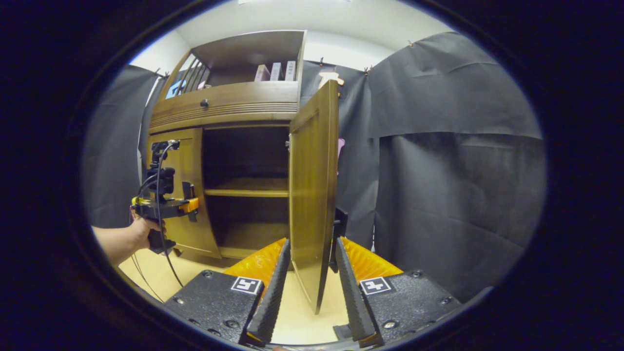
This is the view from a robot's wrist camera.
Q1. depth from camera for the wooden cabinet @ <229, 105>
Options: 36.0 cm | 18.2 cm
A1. 36.0 cm

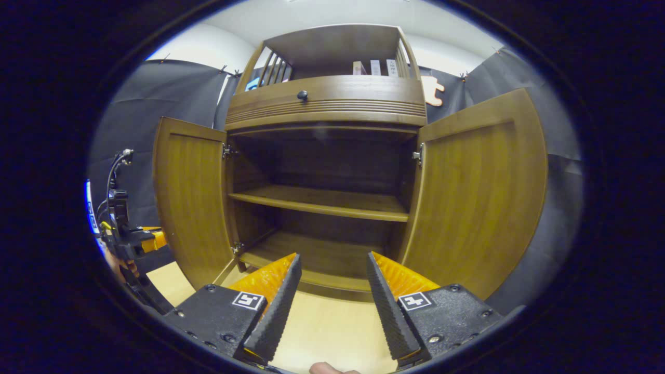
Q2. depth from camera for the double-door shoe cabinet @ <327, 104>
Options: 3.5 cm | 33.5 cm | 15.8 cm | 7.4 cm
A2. 33.5 cm

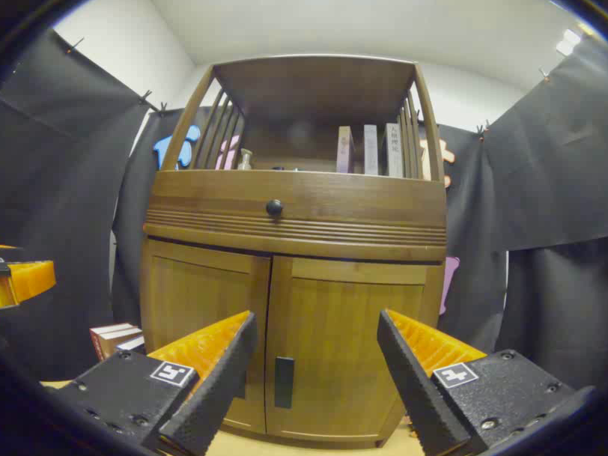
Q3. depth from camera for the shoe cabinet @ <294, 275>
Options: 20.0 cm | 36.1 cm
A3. 36.1 cm

